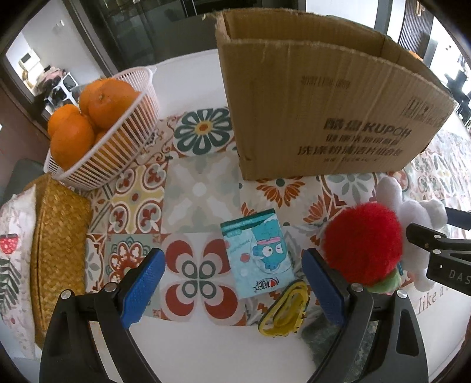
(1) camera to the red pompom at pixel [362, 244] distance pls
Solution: 105 mm
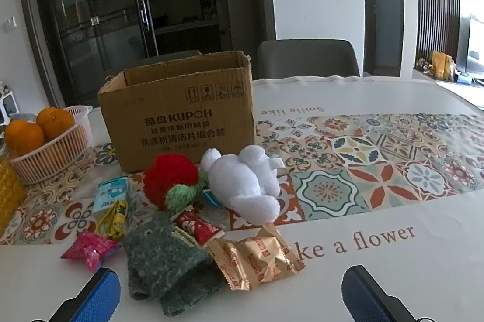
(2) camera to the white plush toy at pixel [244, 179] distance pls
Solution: 315 mm
